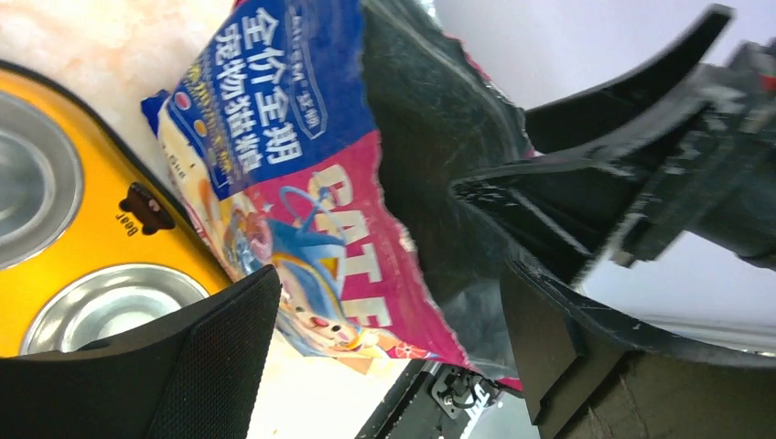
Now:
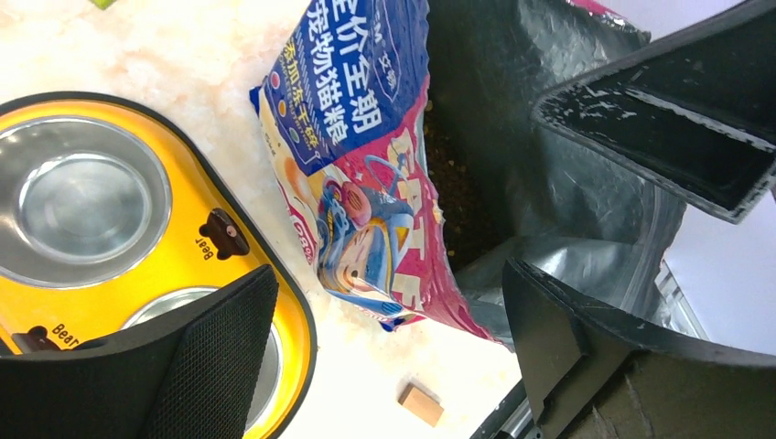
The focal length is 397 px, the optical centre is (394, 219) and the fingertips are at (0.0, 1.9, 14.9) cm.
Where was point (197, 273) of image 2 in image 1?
[122, 249]
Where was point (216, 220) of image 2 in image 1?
[136, 195]
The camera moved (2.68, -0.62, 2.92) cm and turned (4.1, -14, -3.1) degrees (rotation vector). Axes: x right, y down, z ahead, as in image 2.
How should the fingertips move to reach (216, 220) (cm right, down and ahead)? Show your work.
Match in image 1: (136, 195)
Lens distortion: small
Corrected for the turn = (136, 195) rotated by (-4.1, 14, 3.1) degrees = (258, 215)
Parallax in x = 258 - 216 = 42 px
Pixels from centre = 258 - 394 = -136 px
Depth = (focal length * move right - pixels from centre * move ahead) / parallax = (397 * 2.68 - (-136) * 2.92) / 42 = (1063.96 - (-397.12)) / 42 = 1461.08 / 42 = 34.8 cm
Right of the camera = (x - centre x) * depth / focal length = (216 - 394) * 34.8 / 397 = -15.6 cm
Down from the camera = (y - centre y) * depth / focal length = (220 - 219) * 34.8 / 397 = 0.1 cm
Offset = (right, down, depth) - fingertips = (-15.6, 0.1, 34.8) - (0.0, 1.9, 14.9) = (-15.6, -1.8, 19.9) cm
Would the fingertips close on that exact spot? no
